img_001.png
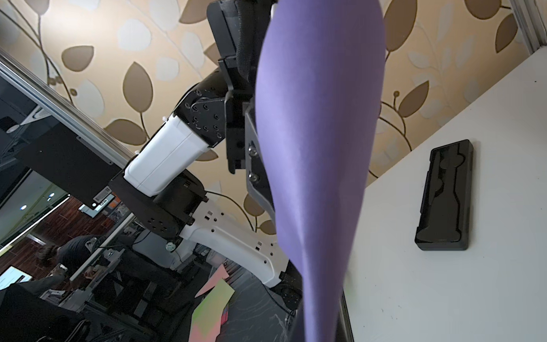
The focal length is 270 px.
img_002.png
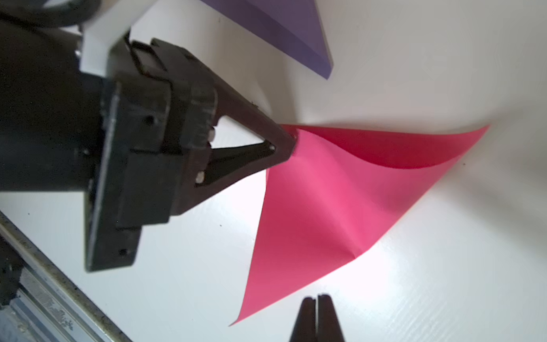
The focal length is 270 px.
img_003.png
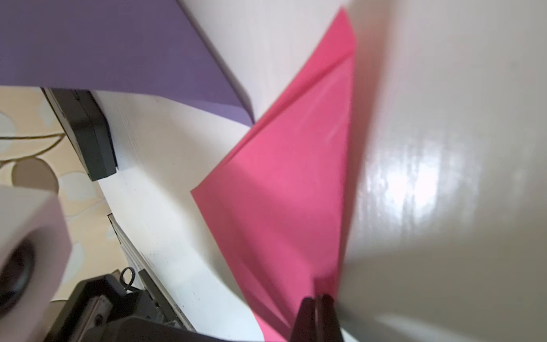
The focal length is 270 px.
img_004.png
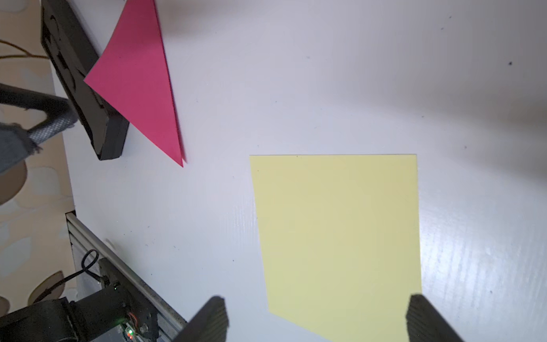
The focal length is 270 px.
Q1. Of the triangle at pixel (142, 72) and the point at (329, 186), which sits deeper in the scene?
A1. The triangle at pixel (142, 72)

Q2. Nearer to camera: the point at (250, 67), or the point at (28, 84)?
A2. The point at (250, 67)

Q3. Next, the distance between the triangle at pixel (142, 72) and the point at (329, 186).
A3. 23.8 cm

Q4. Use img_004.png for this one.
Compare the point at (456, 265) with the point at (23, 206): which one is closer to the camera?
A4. The point at (456, 265)

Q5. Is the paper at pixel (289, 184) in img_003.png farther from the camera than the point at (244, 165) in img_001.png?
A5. No

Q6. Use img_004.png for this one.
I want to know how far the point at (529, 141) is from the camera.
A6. 10.6 cm

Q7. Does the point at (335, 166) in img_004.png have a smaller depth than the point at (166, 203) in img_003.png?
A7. Yes

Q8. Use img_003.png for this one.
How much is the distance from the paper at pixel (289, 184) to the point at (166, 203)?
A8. 17.1 cm

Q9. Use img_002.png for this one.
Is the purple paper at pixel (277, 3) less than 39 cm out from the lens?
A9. Yes

